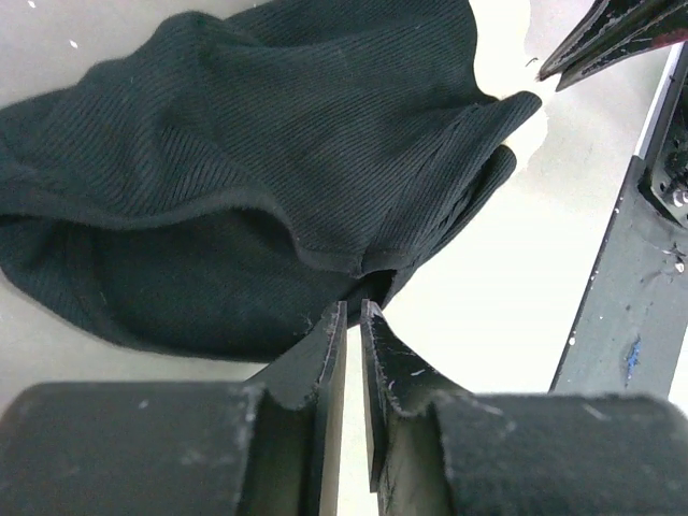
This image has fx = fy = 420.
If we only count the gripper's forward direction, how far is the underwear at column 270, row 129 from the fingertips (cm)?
5.7
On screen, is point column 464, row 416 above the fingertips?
no
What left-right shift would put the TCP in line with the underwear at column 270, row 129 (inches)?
1.2 to the left
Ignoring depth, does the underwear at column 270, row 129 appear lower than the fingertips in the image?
no
